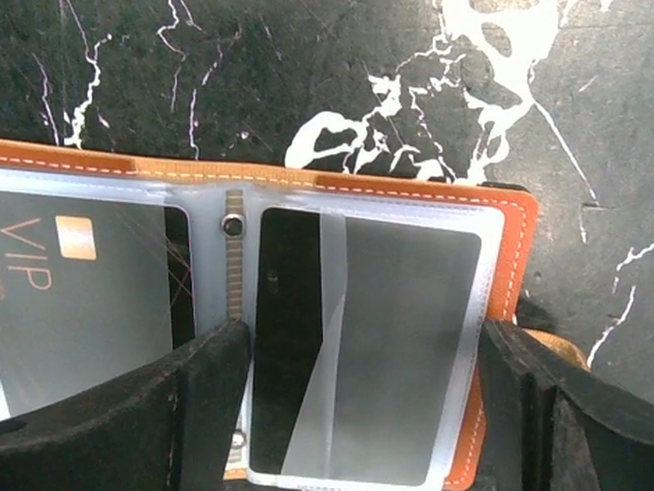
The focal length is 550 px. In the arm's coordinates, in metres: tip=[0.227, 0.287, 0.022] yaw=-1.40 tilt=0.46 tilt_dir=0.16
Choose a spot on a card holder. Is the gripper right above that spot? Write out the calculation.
Card holder: at (384, 419)
Going straight down, the gripper lands at: (363, 329)
Offset right in the picture ≈ 0.006 m
Offset up in the picture ≈ -0.028 m
Picture right, in the arm's axes = (cos(yaw), sin(yaw)) = (cos(-1.40), sin(-1.40)) = (0.170, -0.985)
Picture up, in the arm's axes = (-sin(yaw), cos(yaw)) = (0.985, 0.170)
Move = offset right × picture right + offset up × picture up = 0.006 × (0.170, -0.985) + (-0.028) × (0.985, 0.170) = (-0.027, -0.011) m
Goal = tip + move = (0.227, 0.287) + (-0.027, -0.011) = (0.200, 0.276) m
Length of the move = √((-0.027)² + (-0.011)²) = 0.029 m
Lined up (within 0.02 m)? 0.029 ≥ 0.02, so no
